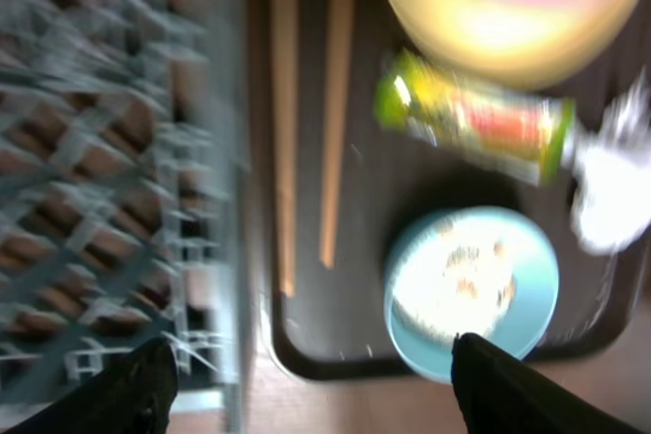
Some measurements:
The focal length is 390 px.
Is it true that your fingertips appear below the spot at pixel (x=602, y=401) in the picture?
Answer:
No.
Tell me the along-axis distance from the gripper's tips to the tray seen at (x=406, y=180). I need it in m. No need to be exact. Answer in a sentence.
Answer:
Only counting the approach direction, the tray seen at (x=406, y=180) is forward of the fingertip plane by 0.19m.
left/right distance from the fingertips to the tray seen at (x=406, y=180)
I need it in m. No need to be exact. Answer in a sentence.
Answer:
The left-right offset of the tray seen at (x=406, y=180) with respect to the end effector is 0.07m to the right.
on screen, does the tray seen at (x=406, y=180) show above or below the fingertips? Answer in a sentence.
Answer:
The tray seen at (x=406, y=180) appears above the fingertips in the 2D image.
